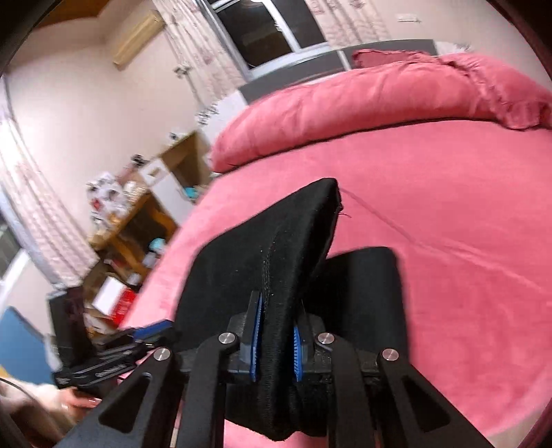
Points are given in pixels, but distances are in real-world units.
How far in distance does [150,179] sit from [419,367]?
1801 mm

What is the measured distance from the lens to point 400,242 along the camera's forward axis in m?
0.253

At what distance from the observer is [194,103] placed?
177.6cm

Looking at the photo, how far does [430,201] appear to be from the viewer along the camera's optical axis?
271 mm

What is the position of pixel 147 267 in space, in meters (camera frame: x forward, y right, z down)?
(1.293, -0.895, 0.195)

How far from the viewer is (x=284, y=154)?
716 mm

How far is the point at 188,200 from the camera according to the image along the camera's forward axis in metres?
1.788

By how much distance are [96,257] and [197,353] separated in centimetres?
161.6

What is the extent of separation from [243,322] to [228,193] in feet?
2.046

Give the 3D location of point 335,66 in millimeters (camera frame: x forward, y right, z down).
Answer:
(1256, 498, -1432)

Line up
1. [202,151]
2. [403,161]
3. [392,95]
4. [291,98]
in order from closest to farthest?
[403,161]
[392,95]
[291,98]
[202,151]

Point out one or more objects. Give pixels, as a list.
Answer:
- pants [262, 255]

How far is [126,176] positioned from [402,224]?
1.963 m

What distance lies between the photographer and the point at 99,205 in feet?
3.733

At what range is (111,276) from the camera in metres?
1.030

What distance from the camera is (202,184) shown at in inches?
87.11

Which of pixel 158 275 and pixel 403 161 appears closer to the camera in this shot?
pixel 403 161

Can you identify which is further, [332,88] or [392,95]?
[332,88]
